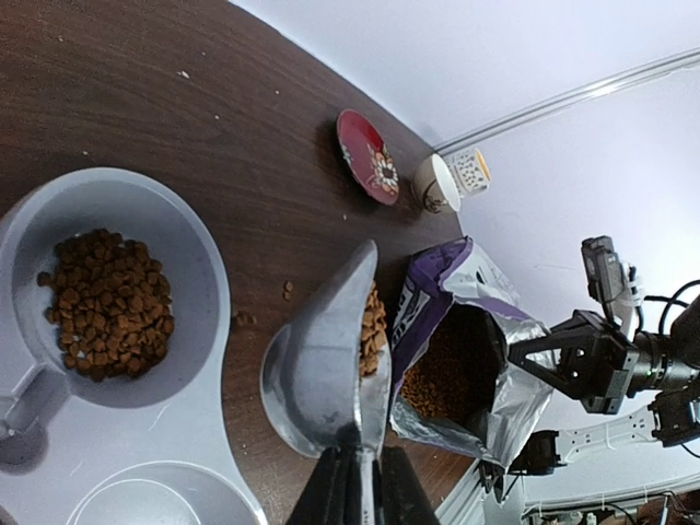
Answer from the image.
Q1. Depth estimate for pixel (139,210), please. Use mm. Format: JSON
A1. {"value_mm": 194}

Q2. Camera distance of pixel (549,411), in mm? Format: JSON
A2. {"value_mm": 790}

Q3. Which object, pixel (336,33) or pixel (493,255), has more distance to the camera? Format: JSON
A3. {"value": "pixel (493,255)"}

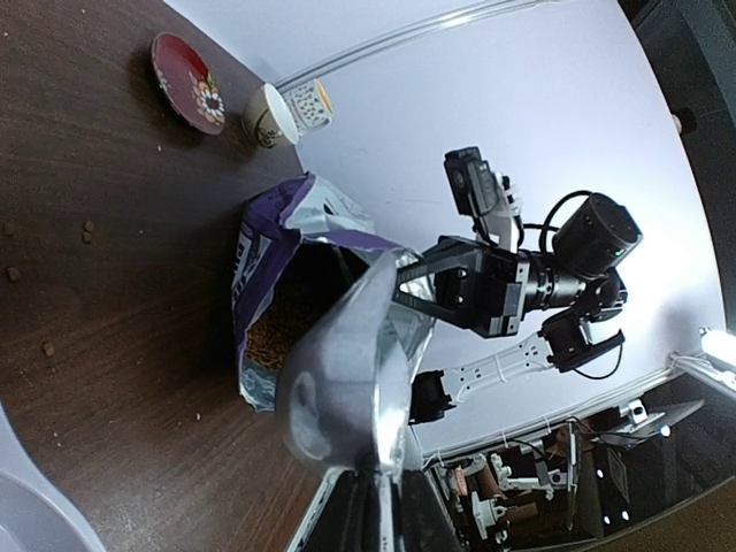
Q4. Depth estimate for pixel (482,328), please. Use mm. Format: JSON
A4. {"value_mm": 295}

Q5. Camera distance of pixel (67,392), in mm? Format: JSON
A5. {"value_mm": 173}

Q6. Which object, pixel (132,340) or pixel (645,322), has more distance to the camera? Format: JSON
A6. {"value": "pixel (645,322)"}

